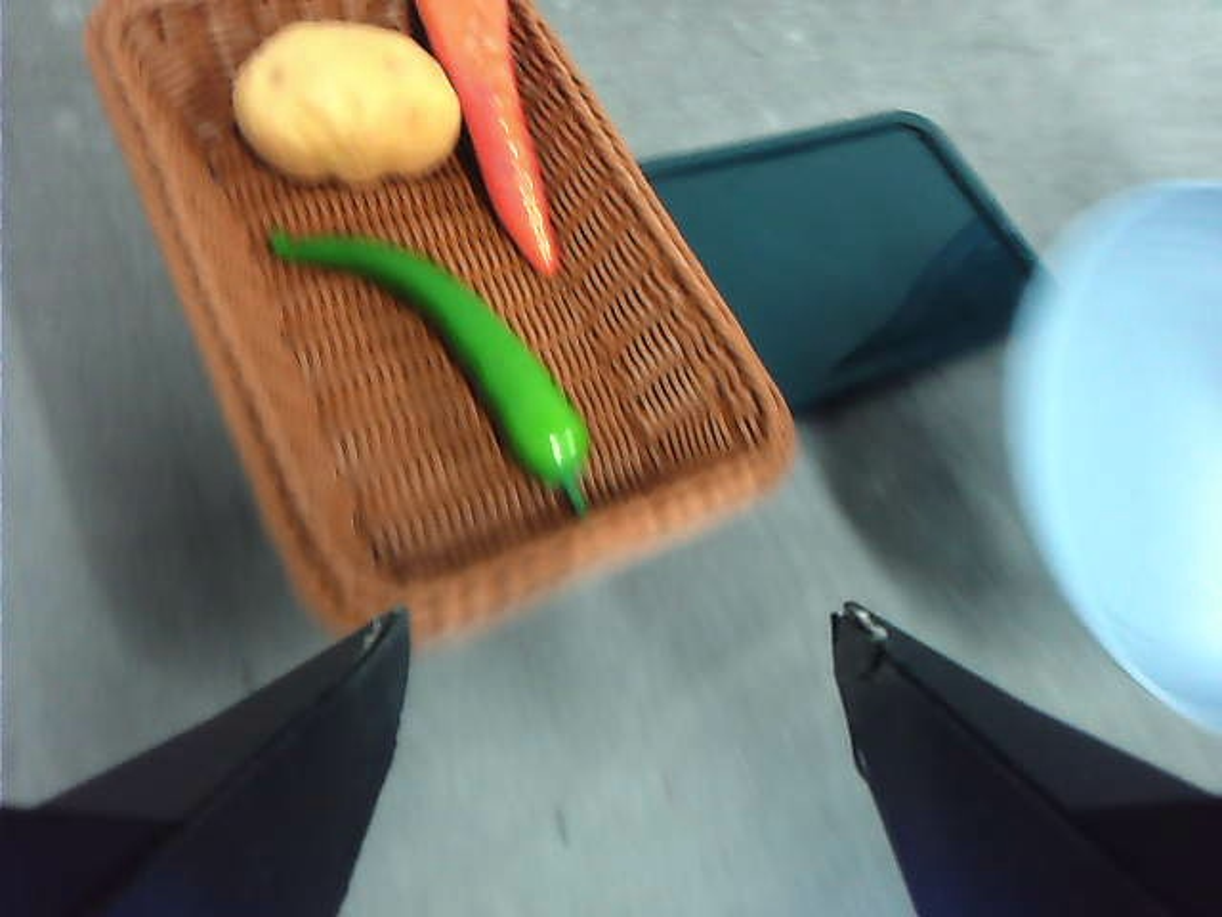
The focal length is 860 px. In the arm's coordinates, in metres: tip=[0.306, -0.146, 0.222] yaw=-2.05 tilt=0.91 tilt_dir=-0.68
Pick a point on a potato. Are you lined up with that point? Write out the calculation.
Potato: pixel (348, 100)
Spot straight below the gripper: (483, 828)
Offset right in the image ≈ -0.084 m
Offset up in the image ≈ 0.266 m
Image right, in the arm's axes = (cos(yaw), sin(yaw)) = (cos(-2.05), sin(-2.05)) = (-0.461, -0.887)
Image up, in the arm's axes = (-sin(yaw), cos(yaw)) = (0.887, -0.461)
Move = offset right * image right + offset up * image up = -0.084 * (-0.461, -0.887) + 0.266 * (0.887, -0.461) = (0.275, -0.048) m
Goal = tip + move = (0.306, -0.146) + (0.275, -0.048) = (0.581, -0.194) m
Distance to move = sqrt(0.275^2 + (-0.048)^2) = 0.279 m
Lined up (within 0.02 m)? 0.279 >= 0.02, so no
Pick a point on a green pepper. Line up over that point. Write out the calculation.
Green pepper: pixel (459, 339)
Spot straight below the gripper: (483, 828)
Offset right in the image ≈ -0.029 m
Offset up in the image ≈ 0.179 m
Image right, in the arm's axes = (cos(yaw), sin(yaw)) = (cos(-2.05), sin(-2.05)) = (-0.461, -0.887)
Image up, in the arm's axes = (-sin(yaw), cos(yaw)) = (0.887, -0.461)
Move = offset right * image right + offset up * image up = -0.029 * (-0.461, -0.887) + 0.179 * (0.887, -0.461) = (0.172, -0.057) m
Goal = tip + move = (0.306, -0.146) + (0.172, -0.057) = (0.478, -0.203) m
Distance to move = sqrt(0.172^2 + (-0.057)^2) = 0.181 m
Lined up before moving (within 0.02 m)? 0.181 >= 0.02, so no
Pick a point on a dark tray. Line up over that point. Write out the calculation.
Dark tray: pixel (841, 249)
Spot straight below the gripper: (483, 828)
Offset right in the image ≈ 0.172 m
Offset up in the image ≈ 0.300 m
Image right, in the arm's axes = (cos(yaw), sin(yaw)) = (cos(-2.05), sin(-2.05)) = (-0.461, -0.887)
Image up, in the arm's axes = (-sin(yaw), cos(yaw)) = (0.887, -0.461)
Move = offset right * image right + offset up * image up = 0.172 * (-0.461, -0.887) + 0.300 * (0.887, -0.461) = (0.187, -0.291) m
Goal = tip + move = (0.306, -0.146) + (0.187, -0.291) = (0.493, -0.437) m
Distance to move = sqrt(0.187^2 + (-0.291)^2) = 0.346 m
Lined up before moving (within 0.02 m)? 0.346 >= 0.02, so no
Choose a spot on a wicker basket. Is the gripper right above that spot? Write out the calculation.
Wicker basket: pixel (678, 325)
Spot straight below the gripper: (483, 828)
Offset right in the image ≈ 0.061 m
Offset up in the image ≈ 0.192 m
Image right, in the arm's axes = (cos(yaw), sin(yaw)) = (cos(-2.05), sin(-2.05)) = (-0.461, -0.887)
Image up, in the arm's axes = (-sin(yaw), cos(yaw)) = (0.887, -0.461)
Move = offset right * image right + offset up * image up = 0.061 * (-0.461, -0.887) + 0.192 * (0.887, -0.461) = (0.142, -0.143) m
Goal = tip + move = (0.306, -0.146) + (0.142, -0.143) = (0.448, -0.289) m
Distance to move = sqrt(0.142^2 + (-0.143)^2) = 0.202 m
Lined up (within 0.02 m)? 0.202 >= 0.02, so no
